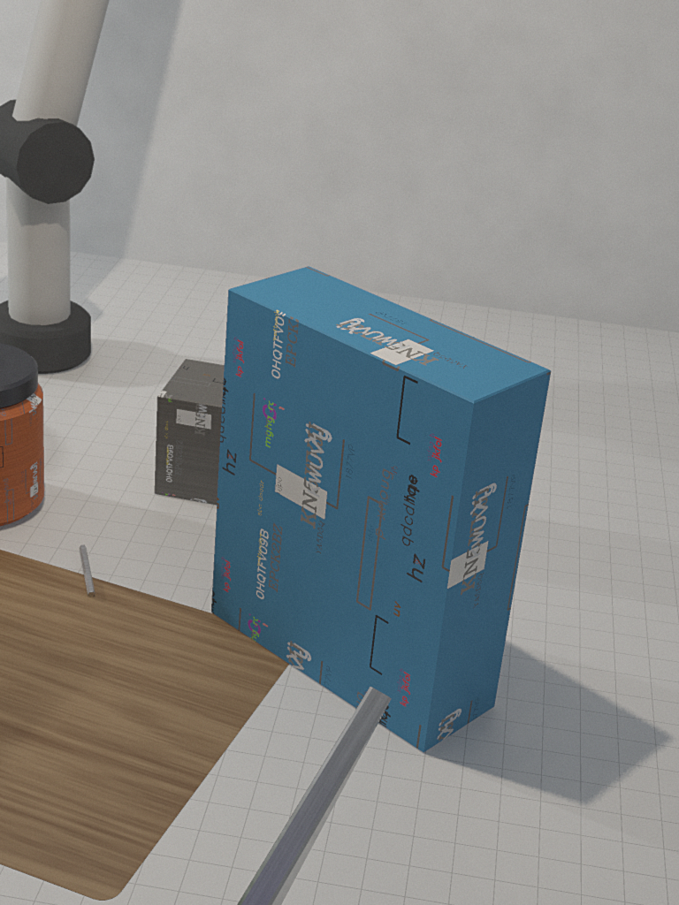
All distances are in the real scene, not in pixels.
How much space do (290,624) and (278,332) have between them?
0.548 feet

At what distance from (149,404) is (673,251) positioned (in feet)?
1.598

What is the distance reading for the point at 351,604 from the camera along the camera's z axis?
0.756m

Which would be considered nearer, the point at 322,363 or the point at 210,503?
the point at 322,363

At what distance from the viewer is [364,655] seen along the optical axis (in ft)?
2.494

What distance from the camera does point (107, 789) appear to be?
706mm

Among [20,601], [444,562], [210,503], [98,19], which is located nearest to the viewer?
[444,562]

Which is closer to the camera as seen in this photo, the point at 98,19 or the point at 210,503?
the point at 210,503

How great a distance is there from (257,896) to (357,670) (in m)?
0.376

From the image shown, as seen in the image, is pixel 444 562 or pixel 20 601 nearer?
pixel 444 562

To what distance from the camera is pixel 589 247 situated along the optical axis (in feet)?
4.163

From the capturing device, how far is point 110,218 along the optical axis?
132.0cm

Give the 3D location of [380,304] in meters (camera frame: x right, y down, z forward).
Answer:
(0.021, -0.076, 0.749)

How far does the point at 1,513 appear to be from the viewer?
899 mm

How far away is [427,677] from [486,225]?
631 mm

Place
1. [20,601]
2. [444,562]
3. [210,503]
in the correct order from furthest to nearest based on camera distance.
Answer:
1. [210,503]
2. [20,601]
3. [444,562]

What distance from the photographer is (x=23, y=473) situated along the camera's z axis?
898mm

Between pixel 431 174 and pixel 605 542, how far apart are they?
0.437 metres

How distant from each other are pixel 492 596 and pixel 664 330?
62.0 cm

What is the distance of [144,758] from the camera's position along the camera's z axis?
0.728m

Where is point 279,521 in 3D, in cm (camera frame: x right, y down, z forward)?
(-3.2, 3.7, 77.7)

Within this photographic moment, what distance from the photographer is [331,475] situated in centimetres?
73.8

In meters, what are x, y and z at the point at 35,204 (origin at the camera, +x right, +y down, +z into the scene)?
(-0.221, -0.181, 1.057)
